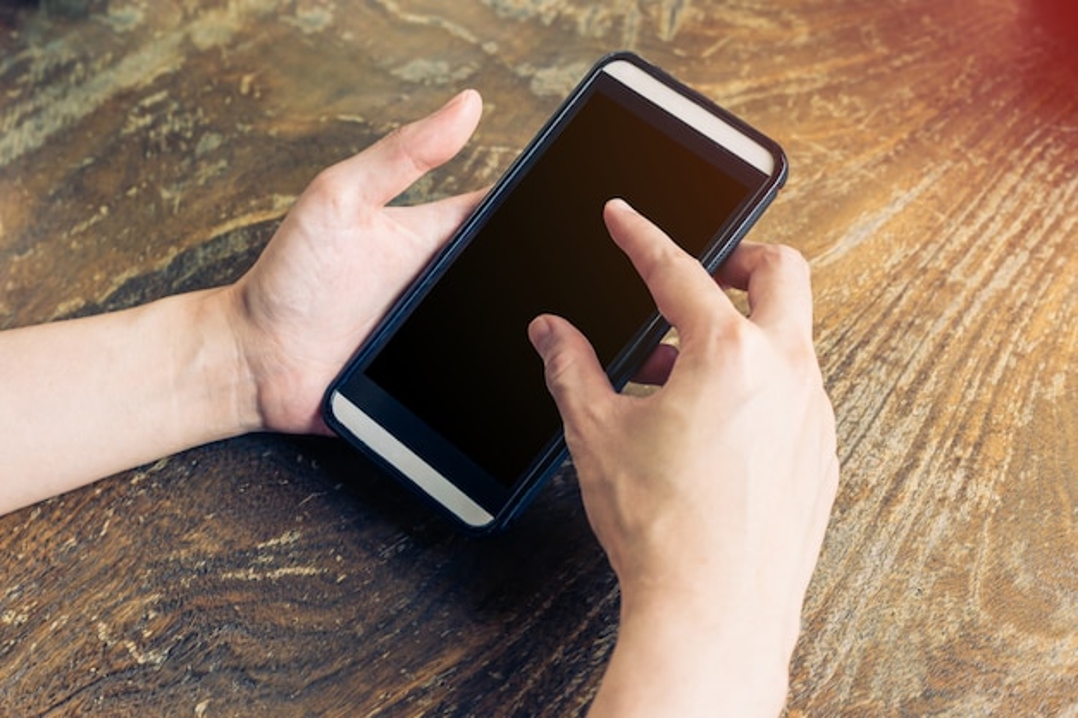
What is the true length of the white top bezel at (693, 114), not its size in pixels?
approximately 0.06 m
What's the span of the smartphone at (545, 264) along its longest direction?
approximately 0.15 m
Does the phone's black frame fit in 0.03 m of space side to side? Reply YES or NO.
NO
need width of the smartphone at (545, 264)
approximately 0.07 m
